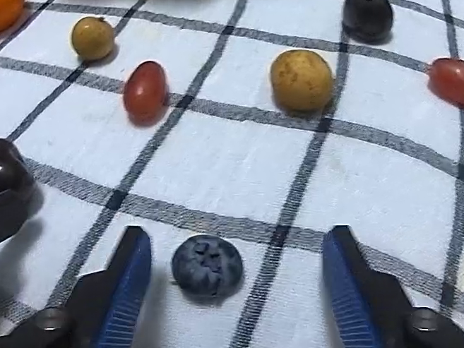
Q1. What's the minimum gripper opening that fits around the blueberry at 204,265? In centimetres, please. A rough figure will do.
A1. It's about 2 cm across.

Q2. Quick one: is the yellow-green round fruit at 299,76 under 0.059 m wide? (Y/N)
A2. Y

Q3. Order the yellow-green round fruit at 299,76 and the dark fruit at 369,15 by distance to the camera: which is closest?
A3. The yellow-green round fruit, by the look of it.

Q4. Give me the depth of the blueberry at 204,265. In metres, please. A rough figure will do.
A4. The depth is 0.12 m.

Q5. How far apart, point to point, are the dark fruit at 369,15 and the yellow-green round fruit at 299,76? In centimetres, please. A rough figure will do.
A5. I get 6 cm.

